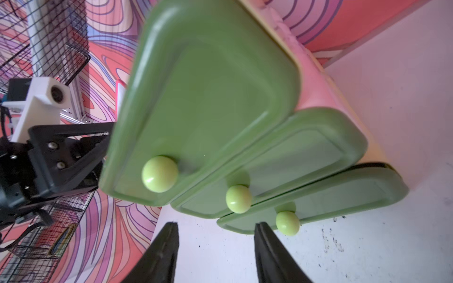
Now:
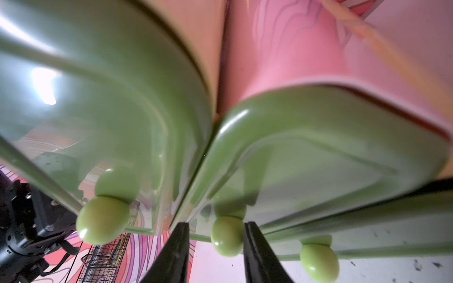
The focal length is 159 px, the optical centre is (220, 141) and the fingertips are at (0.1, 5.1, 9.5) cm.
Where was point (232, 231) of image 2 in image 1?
[243, 195]
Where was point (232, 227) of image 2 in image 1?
[243, 192]
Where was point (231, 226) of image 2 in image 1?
[242, 191]
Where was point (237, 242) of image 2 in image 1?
[247, 202]
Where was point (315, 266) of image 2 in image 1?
[286, 224]
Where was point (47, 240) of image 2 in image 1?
[35, 204]
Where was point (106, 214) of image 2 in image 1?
[167, 169]
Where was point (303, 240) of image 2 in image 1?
[277, 207]
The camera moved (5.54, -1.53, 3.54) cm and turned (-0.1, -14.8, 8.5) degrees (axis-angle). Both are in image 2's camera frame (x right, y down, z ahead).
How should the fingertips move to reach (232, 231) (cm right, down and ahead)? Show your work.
In image 1: (243, 195)
Lens distortion: small
Corrected for the turn = (243, 195) rotated by (0.1, 14.8, -8.5) degrees = (296, 192)
Shift in x = 296 - 232 = 64 px
Pixels from centre = 296 - 220 = 76 px
Depth = (focal length * move right - pixels from centre * move ahead) / shift = (159 * 5.54 - 76 * 3.54) / 64 = (880.86 - 269.04) / 64 = 611.82 / 64 = 9.6 cm
Right of the camera: about 0.8 cm
Down from the camera: about 5.1 cm
From the fingertips = (right, down, depth) - fingertips = (0.8, 5.1, 9.6) - (0.1, 5.1, 9.5) = (0.7, 0.0, 0.1) cm
Between the fingers? yes
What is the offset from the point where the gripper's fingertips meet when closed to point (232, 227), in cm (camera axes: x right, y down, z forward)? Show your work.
In image 1: (243, 192)
Lens distortion: small
Corrected for the turn = (243, 192) rotated by (0.1, 14.8, -8.5) degrees = (296, 188)
Shift in x = 296 - 232 = 64 px
Pixels from centre = 296 - 220 = 76 px
Depth = (focal length * move right - pixels from centre * move ahead) / shift = (159 * 5.54 - 76 * 3.54) / 64 = (880.86 - 269.04) / 64 = 611.82 / 64 = 9.6 cm
Right of the camera: about 0.7 cm
Down from the camera: about 4.9 cm
From the fingertips = (right, down, depth) - fingertips = (0.7, 4.9, 9.6) - (0.1, 5.1, 9.5) = (0.6, -0.2, 0.1) cm
Between the fingers? yes
